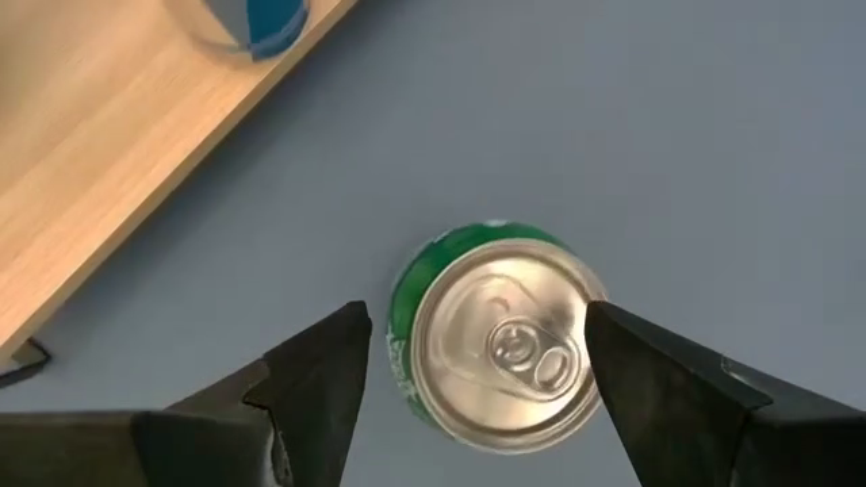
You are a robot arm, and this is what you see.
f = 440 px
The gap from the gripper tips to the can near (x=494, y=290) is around 1 cm.
